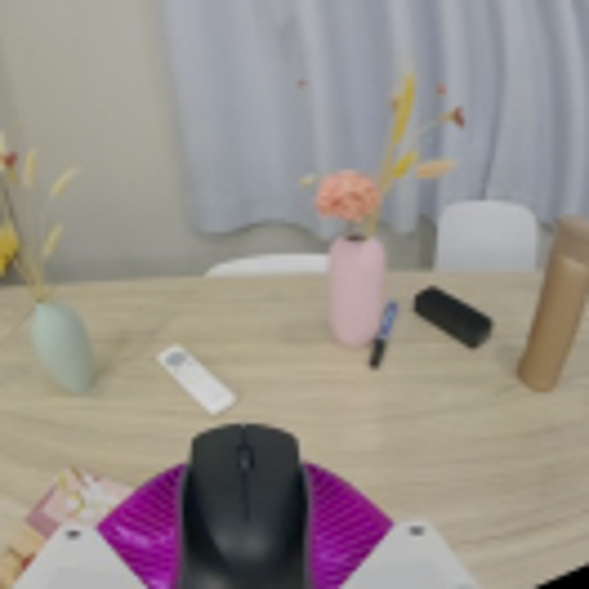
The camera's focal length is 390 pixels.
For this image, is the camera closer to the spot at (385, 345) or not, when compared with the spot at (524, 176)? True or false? true
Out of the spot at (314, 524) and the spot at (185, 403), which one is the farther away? spot at (185, 403)
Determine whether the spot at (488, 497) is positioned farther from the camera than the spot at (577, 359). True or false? false
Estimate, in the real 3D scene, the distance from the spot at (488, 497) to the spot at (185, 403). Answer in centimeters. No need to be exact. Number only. 36
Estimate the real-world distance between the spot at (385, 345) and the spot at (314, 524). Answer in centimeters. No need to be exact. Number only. 42
